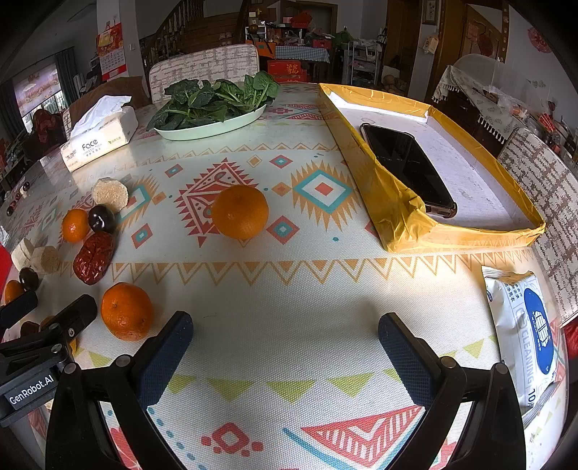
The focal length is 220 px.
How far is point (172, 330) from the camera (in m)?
0.086
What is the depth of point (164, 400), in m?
0.086
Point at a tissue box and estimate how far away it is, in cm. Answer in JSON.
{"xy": [117, 128], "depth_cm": 23.5}
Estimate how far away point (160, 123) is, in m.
0.238
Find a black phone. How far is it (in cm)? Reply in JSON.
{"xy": [398, 150], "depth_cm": 20.6}
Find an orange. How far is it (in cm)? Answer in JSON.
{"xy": [239, 211], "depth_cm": 12.8}
